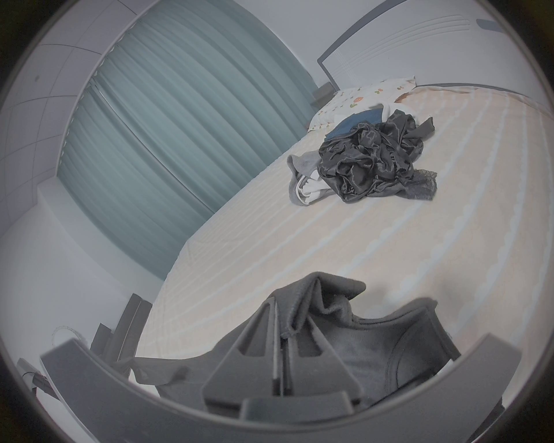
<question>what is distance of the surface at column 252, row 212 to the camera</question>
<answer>645 mm.</answer>
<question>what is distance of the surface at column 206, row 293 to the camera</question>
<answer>432 mm.</answer>
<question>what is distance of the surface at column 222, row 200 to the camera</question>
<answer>1597 mm.</answer>
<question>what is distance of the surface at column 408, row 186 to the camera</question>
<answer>202 mm.</answer>
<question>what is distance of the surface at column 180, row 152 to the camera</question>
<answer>1295 mm.</answer>
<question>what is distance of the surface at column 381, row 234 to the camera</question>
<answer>208 mm.</answer>
